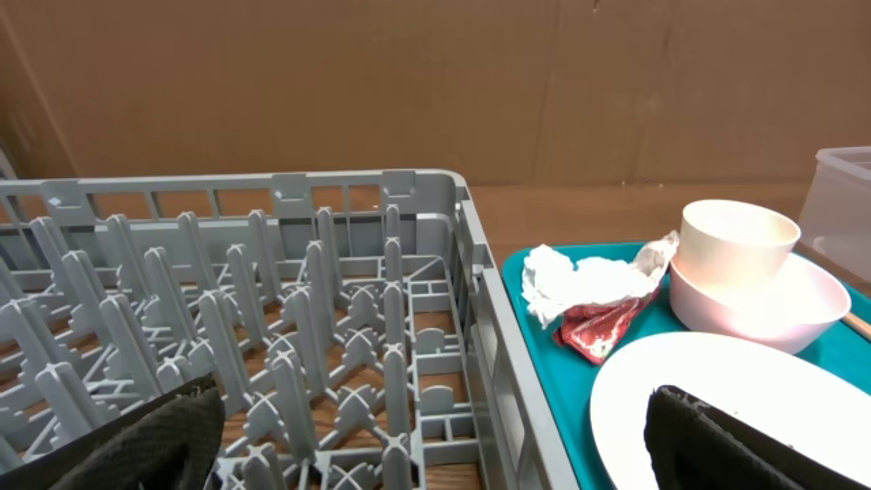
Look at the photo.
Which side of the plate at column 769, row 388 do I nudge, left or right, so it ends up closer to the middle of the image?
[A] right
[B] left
[A] right
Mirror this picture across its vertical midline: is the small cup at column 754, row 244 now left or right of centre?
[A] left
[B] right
[A] left
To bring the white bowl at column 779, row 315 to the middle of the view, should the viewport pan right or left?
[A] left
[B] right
[B] right
